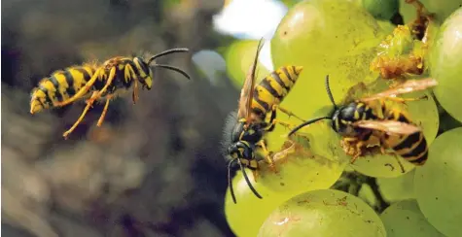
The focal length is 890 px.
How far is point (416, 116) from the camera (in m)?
0.109
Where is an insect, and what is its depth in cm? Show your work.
Pixel: (257, 118)
Edge pixels: (233, 201), (261, 40)
Apparent span = sqrt((261 - 233)**2 + (201 - 40)**2) = 163 px
Physical span ~ 2.4 cm
Distance = focal length * physical span / apparent span = 890 * 2.4 / 163 = 13.1 cm
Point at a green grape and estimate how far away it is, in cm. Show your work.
Pixel: (418, 118)
Edge pixels: (373, 176), (427, 92)
Apparent span = sqrt((427 - 373)**2 + (176 - 92)**2) = 100 px
Physical span ~ 1.2 cm
Distance = focal length * physical span / apparent span = 890 * 1.2 / 100 = 10.7 cm
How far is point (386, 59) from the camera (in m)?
0.112
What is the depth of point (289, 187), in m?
0.120
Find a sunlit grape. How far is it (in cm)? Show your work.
Pixel: (305, 161)
Edge pixels: (261, 179), (339, 149)
Apparent span = sqrt((339 - 261)**2 + (179 - 149)**2) = 84 px
Physical span ~ 1.1 cm
Distance = focal length * physical span / apparent span = 890 * 1.1 / 84 = 11.7 cm
